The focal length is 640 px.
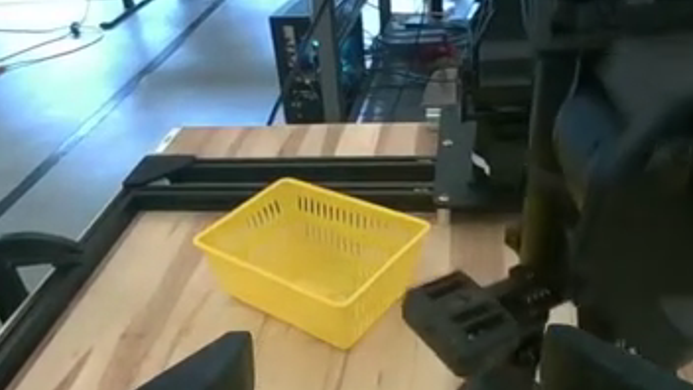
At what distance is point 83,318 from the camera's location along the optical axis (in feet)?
1.69

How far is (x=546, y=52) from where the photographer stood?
24.1 cm

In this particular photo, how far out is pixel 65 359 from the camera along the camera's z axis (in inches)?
18.71

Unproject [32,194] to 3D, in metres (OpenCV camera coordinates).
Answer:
(-1.265, -0.001, 2.566)

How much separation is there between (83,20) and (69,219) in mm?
2649

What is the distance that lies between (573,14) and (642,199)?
7.8 centimetres

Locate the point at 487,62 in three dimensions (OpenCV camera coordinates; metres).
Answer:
(0.108, -0.101, 0.498)

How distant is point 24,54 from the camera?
409.1 centimetres

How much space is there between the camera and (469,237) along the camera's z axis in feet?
1.83

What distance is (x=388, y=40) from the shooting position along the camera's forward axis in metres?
2.90

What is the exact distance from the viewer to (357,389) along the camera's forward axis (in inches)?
16.67

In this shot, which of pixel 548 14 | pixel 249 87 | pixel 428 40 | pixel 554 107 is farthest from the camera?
pixel 249 87

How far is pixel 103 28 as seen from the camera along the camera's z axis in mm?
4439

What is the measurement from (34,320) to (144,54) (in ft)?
11.90

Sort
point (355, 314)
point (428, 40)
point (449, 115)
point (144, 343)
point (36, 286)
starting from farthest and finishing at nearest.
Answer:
point (428, 40) → point (449, 115) → point (36, 286) → point (144, 343) → point (355, 314)

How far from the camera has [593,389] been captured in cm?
8.6

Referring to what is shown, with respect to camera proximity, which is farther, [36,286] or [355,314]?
[36,286]

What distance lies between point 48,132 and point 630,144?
3258 millimetres

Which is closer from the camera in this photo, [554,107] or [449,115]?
[554,107]

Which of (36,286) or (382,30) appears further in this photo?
(382,30)

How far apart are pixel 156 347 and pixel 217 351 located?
1.367 feet

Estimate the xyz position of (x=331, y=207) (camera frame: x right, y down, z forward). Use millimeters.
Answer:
(-13, 12, 546)

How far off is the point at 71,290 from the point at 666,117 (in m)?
0.49
